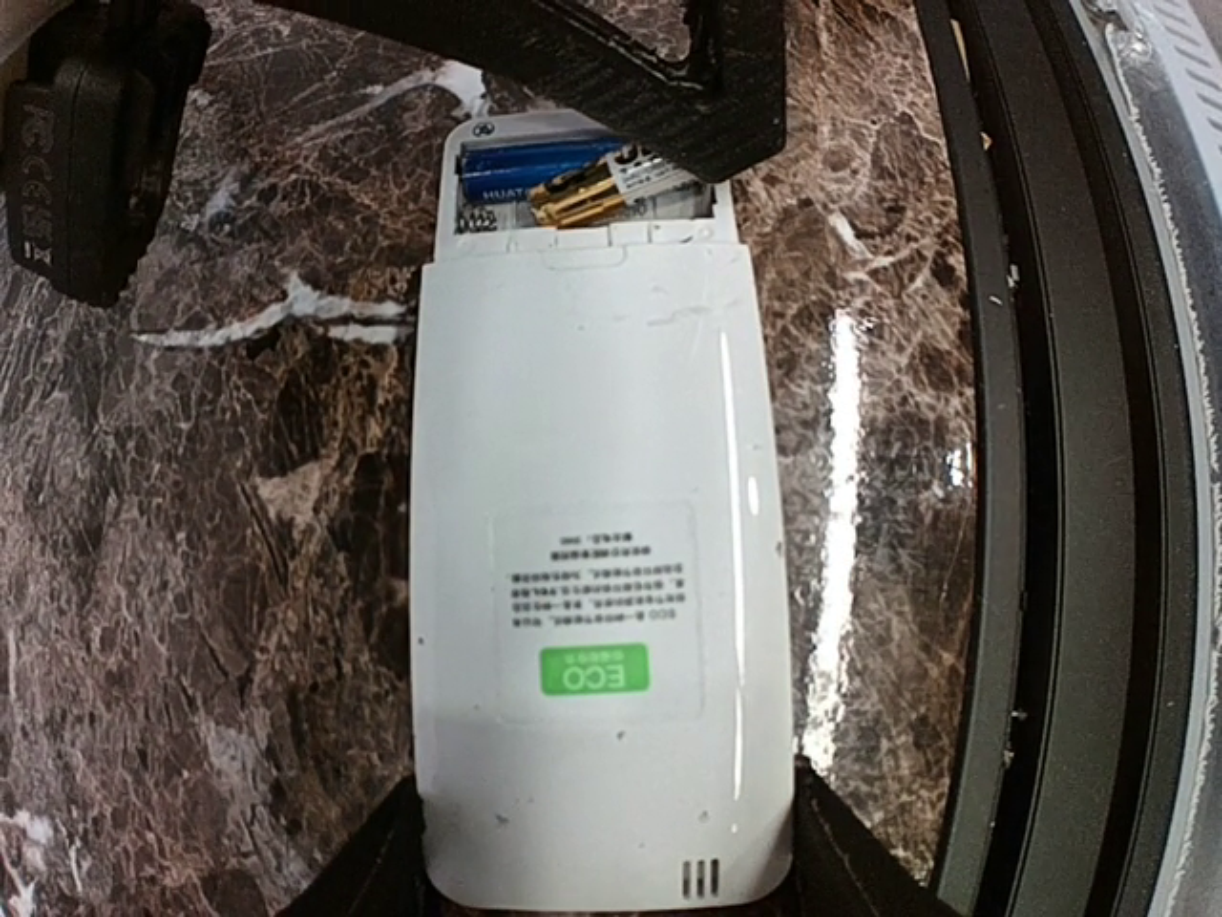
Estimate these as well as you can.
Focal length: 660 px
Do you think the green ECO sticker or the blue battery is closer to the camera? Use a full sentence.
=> Comparing the green ECO sticker and the blue battery, the smaller distance from the camera belongs to the green ECO sticker.
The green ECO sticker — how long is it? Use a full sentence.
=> The overall length of the green ECO sticker works out to 0.6 in.
